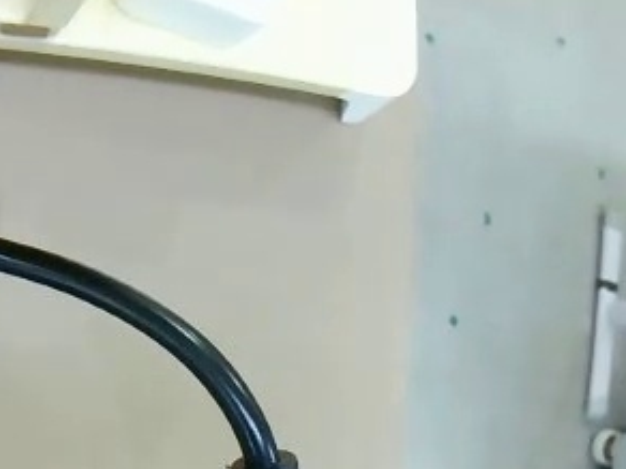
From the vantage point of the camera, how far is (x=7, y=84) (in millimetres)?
355

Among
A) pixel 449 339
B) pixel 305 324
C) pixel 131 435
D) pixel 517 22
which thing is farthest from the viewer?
pixel 517 22

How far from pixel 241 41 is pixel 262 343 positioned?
0.529ft

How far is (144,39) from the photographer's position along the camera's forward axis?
1.105 feet

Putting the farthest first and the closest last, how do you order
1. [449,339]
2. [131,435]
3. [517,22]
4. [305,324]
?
[517,22], [449,339], [305,324], [131,435]

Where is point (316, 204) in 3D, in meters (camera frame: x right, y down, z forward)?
(0.002, -0.017, 0.434)

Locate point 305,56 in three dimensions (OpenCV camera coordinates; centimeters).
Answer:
(-0.3, -8.8, 37.8)

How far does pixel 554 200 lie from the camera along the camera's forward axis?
180.4cm

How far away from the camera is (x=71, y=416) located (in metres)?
0.361

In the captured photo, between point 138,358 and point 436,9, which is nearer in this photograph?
point 138,358

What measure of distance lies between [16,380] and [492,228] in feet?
4.773

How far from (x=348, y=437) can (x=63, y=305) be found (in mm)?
181

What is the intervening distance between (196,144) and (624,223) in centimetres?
177.1

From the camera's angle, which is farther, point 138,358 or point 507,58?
point 507,58

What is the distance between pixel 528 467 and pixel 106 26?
1.647 meters

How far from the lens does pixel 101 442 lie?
36.8 cm

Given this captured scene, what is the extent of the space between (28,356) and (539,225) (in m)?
1.569

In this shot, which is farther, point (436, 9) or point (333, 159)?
point (436, 9)

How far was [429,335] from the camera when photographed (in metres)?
1.600

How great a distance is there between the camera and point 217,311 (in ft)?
1.321

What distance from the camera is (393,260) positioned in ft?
1.503

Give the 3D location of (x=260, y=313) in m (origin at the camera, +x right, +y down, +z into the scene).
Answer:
(-0.028, 0.042, 0.414)

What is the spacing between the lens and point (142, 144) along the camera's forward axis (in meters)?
0.387
